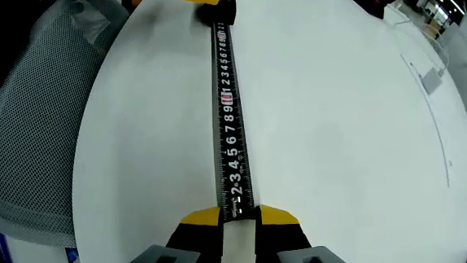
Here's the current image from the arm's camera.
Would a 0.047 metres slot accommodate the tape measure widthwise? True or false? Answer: true
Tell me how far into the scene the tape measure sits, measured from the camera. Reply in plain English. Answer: Roughly 0.117 metres.
